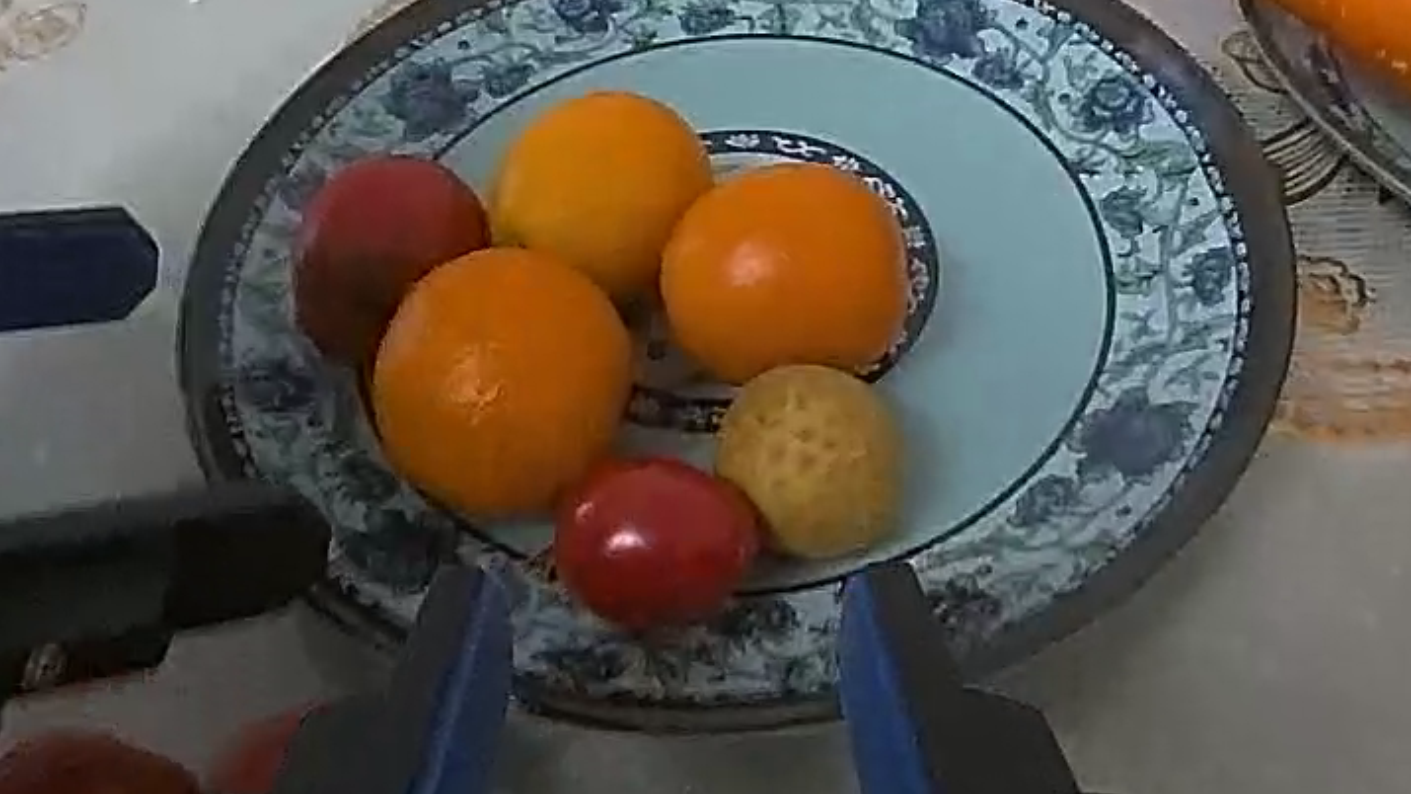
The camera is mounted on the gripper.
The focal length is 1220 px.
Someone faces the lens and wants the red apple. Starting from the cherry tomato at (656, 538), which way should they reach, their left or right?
right
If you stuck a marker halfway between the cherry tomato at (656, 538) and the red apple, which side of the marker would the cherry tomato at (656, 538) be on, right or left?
right
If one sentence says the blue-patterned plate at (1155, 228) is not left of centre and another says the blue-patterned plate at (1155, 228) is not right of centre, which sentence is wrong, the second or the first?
the second
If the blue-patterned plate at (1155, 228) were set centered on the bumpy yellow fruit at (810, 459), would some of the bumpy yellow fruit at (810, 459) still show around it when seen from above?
no
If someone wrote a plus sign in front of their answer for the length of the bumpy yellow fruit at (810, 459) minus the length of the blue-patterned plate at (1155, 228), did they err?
yes
